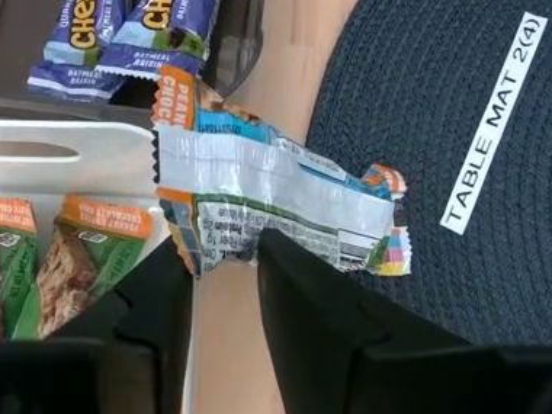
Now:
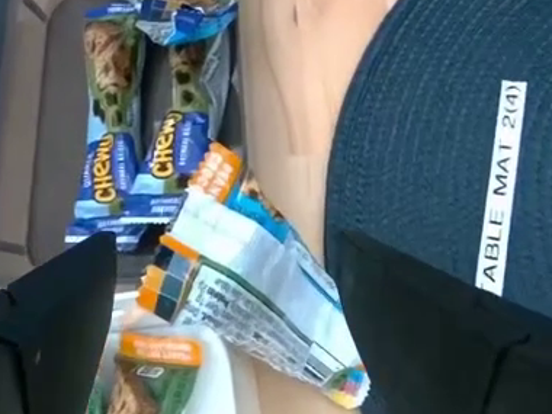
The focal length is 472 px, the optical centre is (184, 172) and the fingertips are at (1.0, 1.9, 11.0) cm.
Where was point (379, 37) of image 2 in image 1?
out of view
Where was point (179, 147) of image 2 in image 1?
out of view
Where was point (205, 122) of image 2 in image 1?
out of view
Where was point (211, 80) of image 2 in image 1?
out of view
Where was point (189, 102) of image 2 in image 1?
out of view
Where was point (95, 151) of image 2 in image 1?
out of view
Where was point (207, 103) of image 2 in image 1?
out of view
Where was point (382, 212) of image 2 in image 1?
[372, 121]
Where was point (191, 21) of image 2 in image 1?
out of view
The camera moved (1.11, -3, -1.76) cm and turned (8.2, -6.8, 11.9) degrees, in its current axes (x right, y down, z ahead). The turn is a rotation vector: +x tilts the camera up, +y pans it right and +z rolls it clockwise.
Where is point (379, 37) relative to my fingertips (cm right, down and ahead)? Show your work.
Match in image 1: out of view, so can't triangulate
Depth ≈ 22.9 cm
Right of the camera = (x - centre x) × depth / focal length = (379 - 184) × 22.9 / 472 = 9.5 cm
Down from the camera = (y - centre y) × depth / focal length = (37 - 172) × 22.9 / 472 = -6.5 cm
Offset = (right, down, depth) - fingertips = (9.5, -6.5, 22.9) - (1.0, 1.9, 11.0) = (8.5, -8.4, 11.9) cm
Would the fingertips close on that exact spot? no
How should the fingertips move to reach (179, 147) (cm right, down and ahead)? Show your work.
Match in image 1: out of view, so can't triangulate
Depth ≈ 20.6 cm
Right of the camera = (x - centre x) × depth / focal length = (179 - 184) × 20.6 / 472 = -0.2 cm
Down from the camera = (y - centre y) × depth / focal length = (147 - 172) × 20.6 / 472 = -1.1 cm
Offset = (right, down, depth) - fingertips = (-0.2, -1.1, 20.6) - (1.0, 1.9, 11.0) = (-1.2, -3.0, 9.6) cm
Would the fingertips close on that exact spot? no
